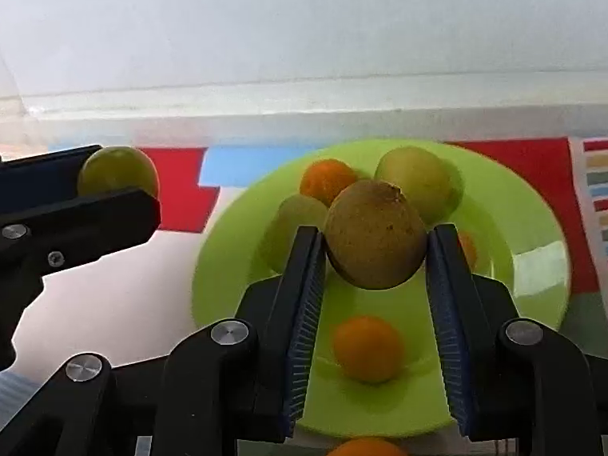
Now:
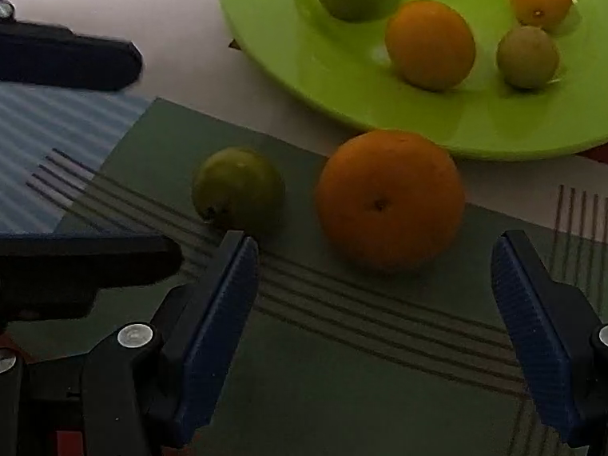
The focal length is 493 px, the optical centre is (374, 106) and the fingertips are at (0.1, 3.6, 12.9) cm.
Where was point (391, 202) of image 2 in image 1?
out of view
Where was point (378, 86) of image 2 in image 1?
[339, 396]
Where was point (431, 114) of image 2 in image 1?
[382, 405]
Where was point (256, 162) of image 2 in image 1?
out of view
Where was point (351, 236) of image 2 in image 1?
out of view
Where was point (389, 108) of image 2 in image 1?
[351, 412]
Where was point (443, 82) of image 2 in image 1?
[386, 376]
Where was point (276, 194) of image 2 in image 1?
out of view
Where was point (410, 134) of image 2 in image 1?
[368, 439]
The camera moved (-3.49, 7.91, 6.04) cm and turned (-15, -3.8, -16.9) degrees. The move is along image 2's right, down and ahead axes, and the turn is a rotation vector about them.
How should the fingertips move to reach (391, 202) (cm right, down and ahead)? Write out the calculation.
In image 1: out of view, so can't triangulate
Estimated depth ≈ 12.7 cm
Right of the camera = (x − centre x) × depth / focal length = (391 − 374) × 12.7 / 493 = 0.4 cm
Down from the camera = (y − centre y) × depth / focal length = (202 − 106) × 12.7 / 493 = 2.5 cm
From the fingertips = (right, down, depth) − fingertips = (0.4, 2.5, 12.7) − (0.1, 3.6, 12.9) = (0.3, -1.1, -0.2) cm
Between the fingers? maybe
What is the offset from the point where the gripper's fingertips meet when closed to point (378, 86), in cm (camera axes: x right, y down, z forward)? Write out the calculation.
In image 1: (339, 396)
Lens distortion: too large to triangulate
Estimated depth ≈ 18.3 cm
Right of the camera = (x − centre x) × depth / focal length = (378 − 374) × 18.3 / 493 = 0.1 cm
Down from the camera = (y − centre y) × depth / focal length = (86 − 106) × 18.3 / 493 = -0.7 cm
From the fingertips = (right, down, depth) − fingertips = (0.1, -0.7, 18.3) − (0.1, 3.6, 12.9) = (0.0, -4.3, 5.4) cm
Between the fingers? no
